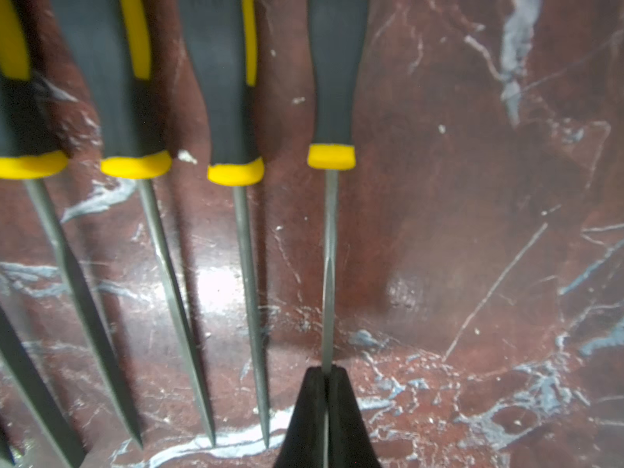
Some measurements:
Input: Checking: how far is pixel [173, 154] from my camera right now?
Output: ~8.2 centimetres
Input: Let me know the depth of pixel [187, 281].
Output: ~9.6 centimetres
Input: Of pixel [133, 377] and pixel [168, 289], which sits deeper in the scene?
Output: pixel [133, 377]
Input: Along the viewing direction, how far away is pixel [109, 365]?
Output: ~10.6 centimetres
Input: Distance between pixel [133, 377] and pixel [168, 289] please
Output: ~5.0 centimetres
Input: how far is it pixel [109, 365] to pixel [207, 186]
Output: ~7.9 centimetres
